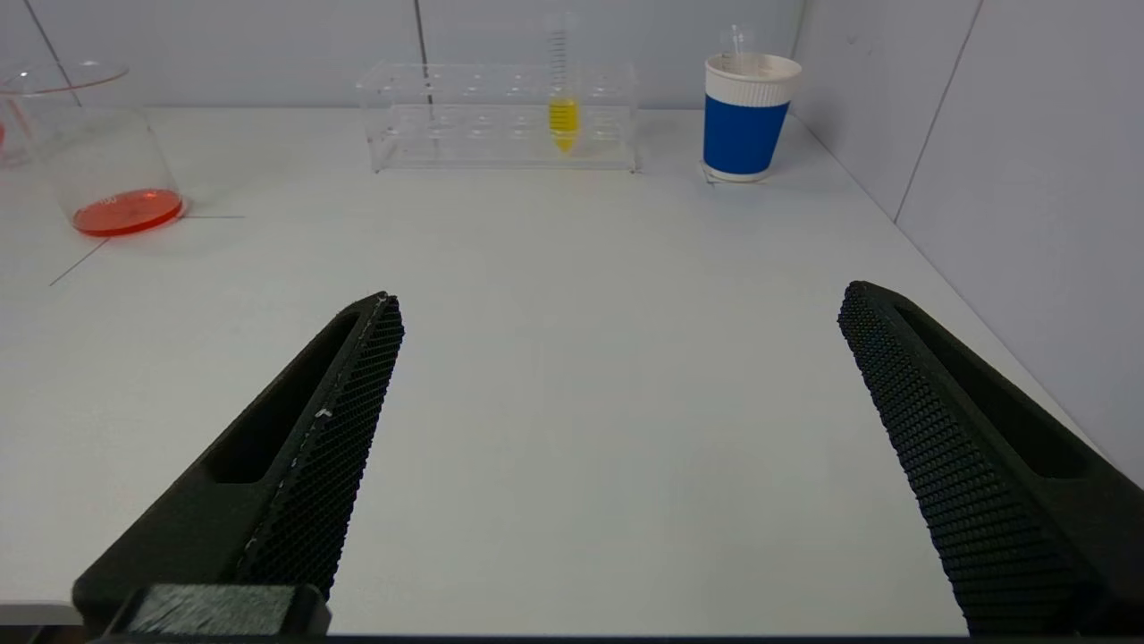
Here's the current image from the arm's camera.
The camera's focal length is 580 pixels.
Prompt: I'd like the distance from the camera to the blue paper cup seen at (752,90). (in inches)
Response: It's roughly 17.6 in from the lens.

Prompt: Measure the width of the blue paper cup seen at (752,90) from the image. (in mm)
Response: I'd estimate 63 mm.

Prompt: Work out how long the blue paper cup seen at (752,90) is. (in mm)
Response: About 110 mm.

